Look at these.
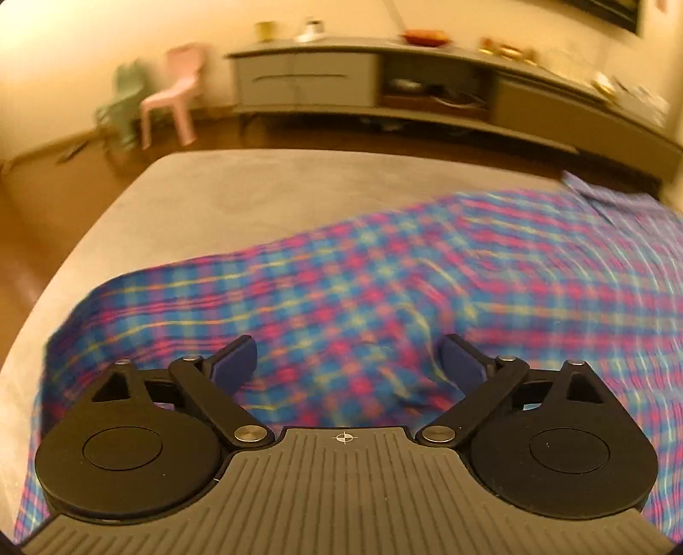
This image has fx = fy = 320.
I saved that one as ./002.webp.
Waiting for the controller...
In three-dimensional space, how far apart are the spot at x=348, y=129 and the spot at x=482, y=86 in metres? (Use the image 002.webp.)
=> 0.65
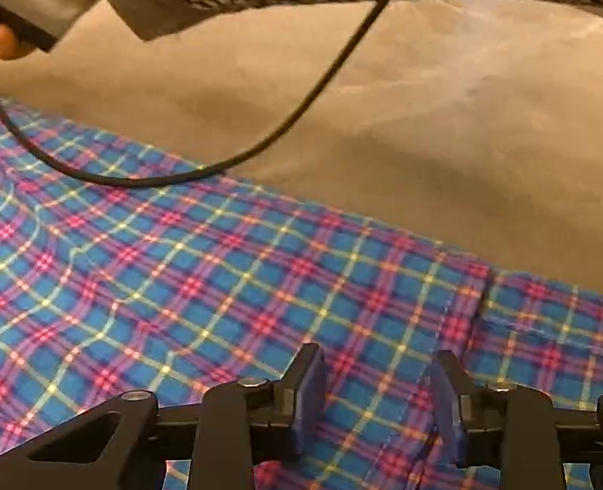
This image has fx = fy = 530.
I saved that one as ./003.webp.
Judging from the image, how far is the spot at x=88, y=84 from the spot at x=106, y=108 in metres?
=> 0.03
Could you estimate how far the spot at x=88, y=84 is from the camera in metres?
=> 0.31
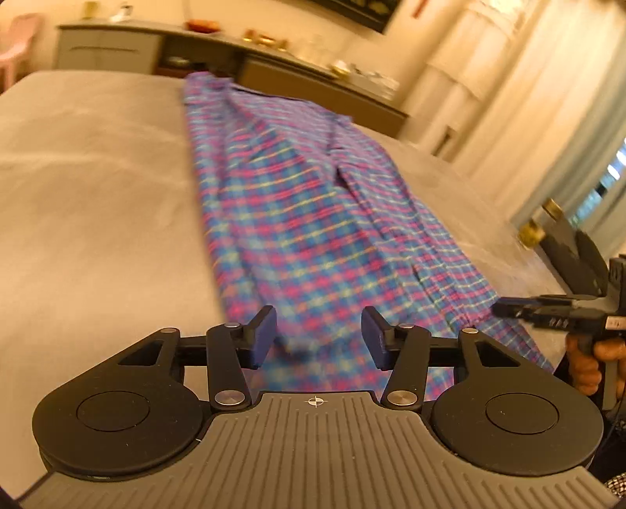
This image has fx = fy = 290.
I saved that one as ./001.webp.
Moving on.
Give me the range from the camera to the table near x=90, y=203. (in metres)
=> 0.18
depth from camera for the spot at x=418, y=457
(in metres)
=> 0.05
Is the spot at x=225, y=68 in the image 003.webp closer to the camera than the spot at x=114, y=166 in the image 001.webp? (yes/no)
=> No.
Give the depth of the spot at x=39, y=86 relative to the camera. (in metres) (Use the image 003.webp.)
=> 0.31
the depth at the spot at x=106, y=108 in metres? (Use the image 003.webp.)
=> 0.29
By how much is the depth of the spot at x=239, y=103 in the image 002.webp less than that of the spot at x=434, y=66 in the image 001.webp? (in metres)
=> 0.41
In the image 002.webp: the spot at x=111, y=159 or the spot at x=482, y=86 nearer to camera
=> spot at x=482, y=86
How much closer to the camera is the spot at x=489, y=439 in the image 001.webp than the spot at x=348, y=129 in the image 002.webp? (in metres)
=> 1.34
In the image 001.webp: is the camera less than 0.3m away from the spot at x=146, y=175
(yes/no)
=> Yes.
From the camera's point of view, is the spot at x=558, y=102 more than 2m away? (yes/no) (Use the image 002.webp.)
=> No.
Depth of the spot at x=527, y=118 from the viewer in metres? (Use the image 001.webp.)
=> 1.43
